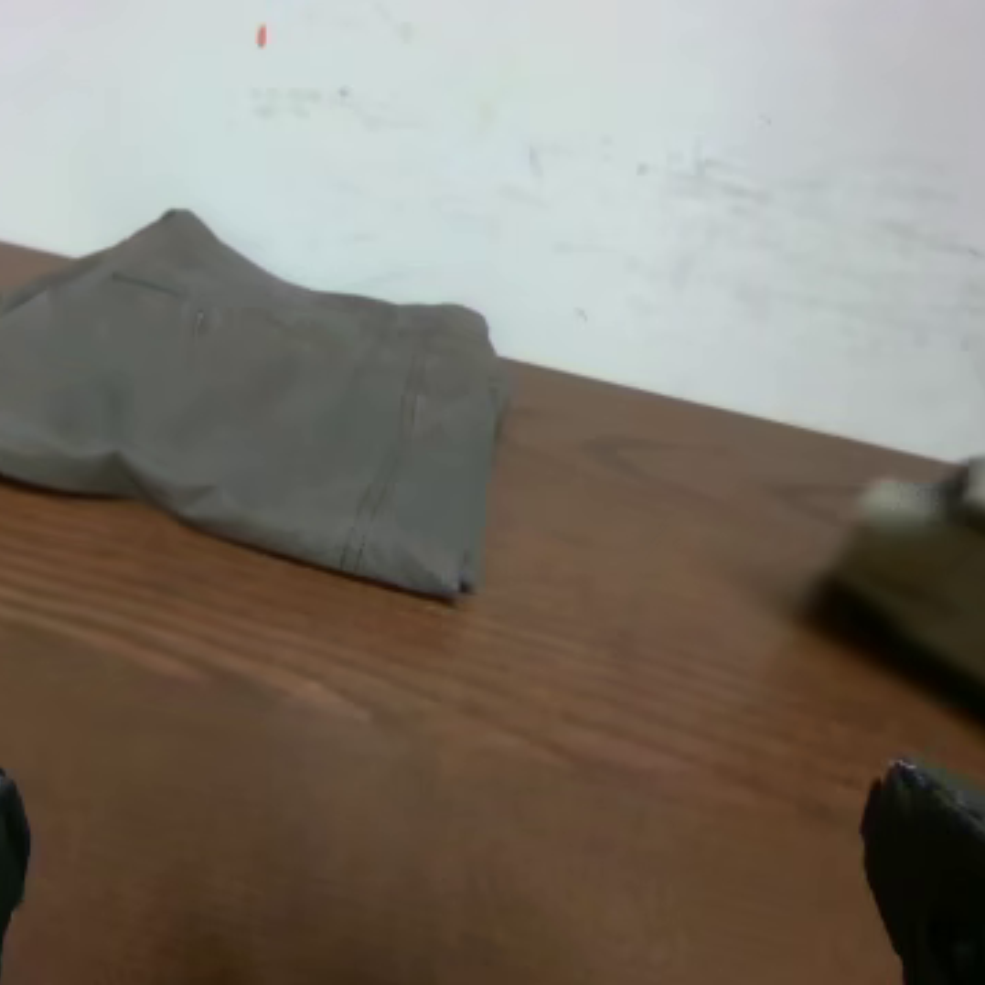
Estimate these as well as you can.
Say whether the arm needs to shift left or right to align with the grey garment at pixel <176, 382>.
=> left
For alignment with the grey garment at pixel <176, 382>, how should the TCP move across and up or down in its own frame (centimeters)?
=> left 12.5 centimeters and down 6.2 centimeters
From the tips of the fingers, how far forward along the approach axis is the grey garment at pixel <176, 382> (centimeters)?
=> 32.2 centimeters
